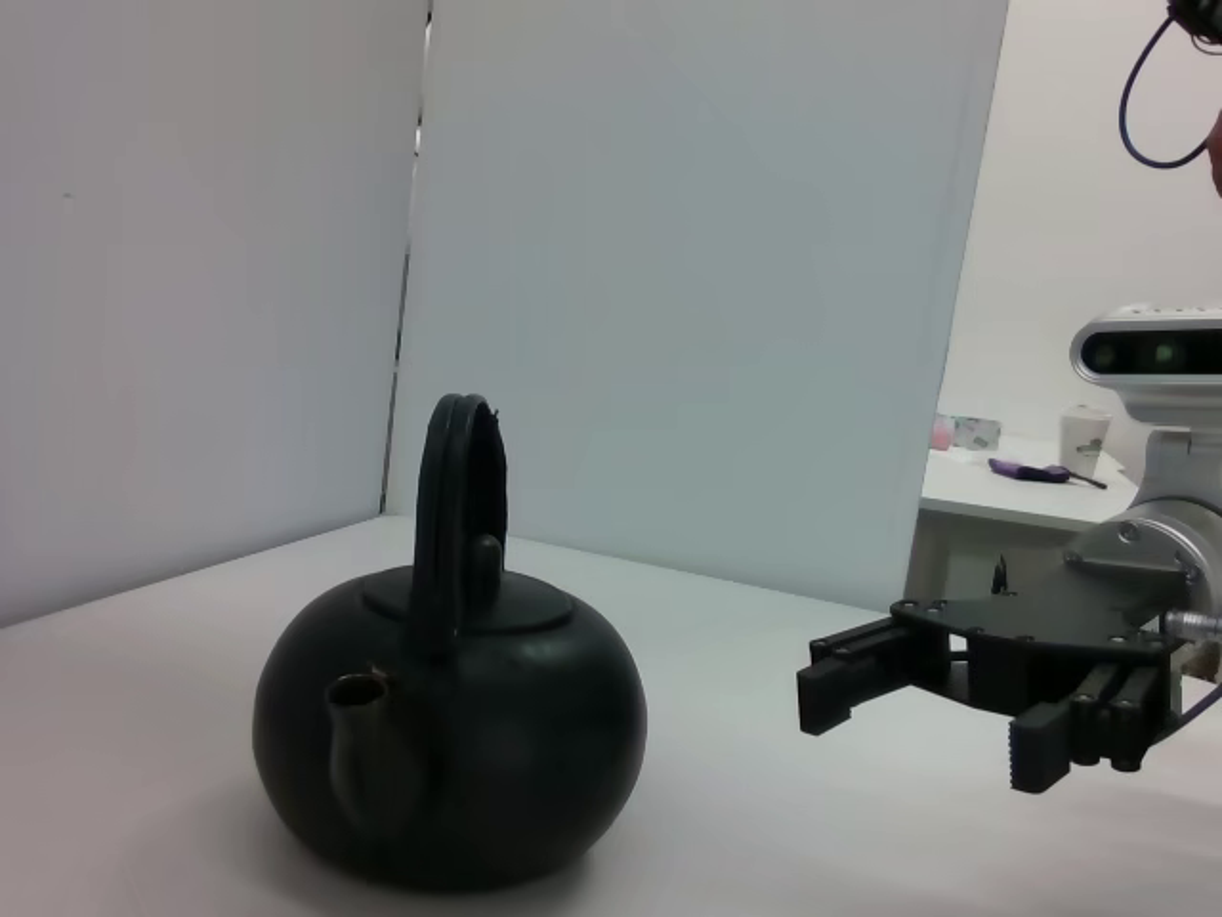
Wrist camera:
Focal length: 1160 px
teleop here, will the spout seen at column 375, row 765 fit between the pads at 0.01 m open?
No
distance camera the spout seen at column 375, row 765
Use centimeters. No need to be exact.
32 cm
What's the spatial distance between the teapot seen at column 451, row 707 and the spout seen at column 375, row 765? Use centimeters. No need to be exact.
4 cm
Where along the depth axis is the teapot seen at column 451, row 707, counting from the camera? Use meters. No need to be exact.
0.35 m
